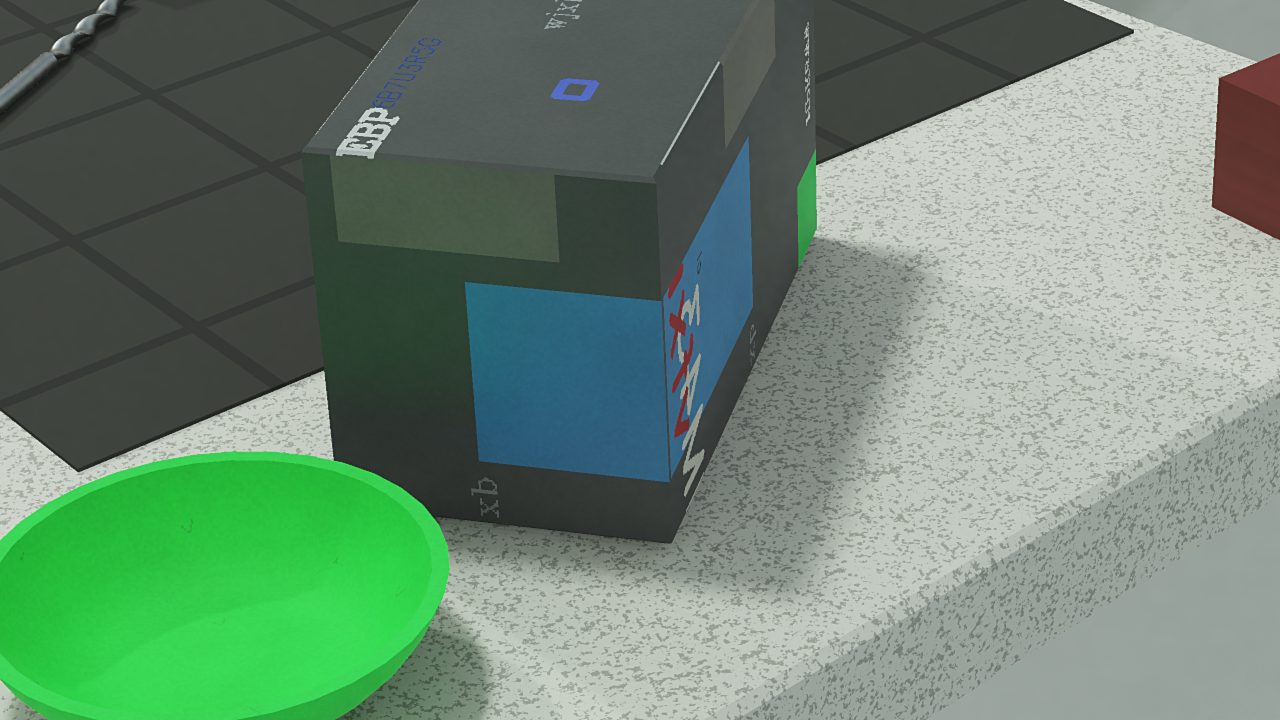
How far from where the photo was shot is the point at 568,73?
58.0 centimetres

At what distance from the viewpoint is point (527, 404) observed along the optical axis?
0.574 metres

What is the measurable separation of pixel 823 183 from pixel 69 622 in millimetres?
217

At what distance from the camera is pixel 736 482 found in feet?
1.970

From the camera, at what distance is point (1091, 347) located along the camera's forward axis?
2.091ft

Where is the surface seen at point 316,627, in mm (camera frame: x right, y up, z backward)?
(-56, -46, -559)

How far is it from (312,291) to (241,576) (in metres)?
0.110

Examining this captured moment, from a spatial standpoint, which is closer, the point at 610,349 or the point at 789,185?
the point at 610,349

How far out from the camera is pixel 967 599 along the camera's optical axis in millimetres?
576

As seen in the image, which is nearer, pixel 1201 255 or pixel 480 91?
pixel 480 91

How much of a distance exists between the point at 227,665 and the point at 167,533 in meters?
0.034

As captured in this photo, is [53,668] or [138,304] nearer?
[53,668]

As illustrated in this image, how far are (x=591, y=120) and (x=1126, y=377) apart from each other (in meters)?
0.129

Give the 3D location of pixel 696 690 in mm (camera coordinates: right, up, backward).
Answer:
(10, -56, -545)

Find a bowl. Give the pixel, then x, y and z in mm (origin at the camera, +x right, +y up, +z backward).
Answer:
(217,591), at (-74, -41, -569)

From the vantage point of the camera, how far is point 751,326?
24.71 inches

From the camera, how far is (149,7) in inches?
31.29

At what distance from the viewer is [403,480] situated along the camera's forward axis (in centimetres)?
59.0
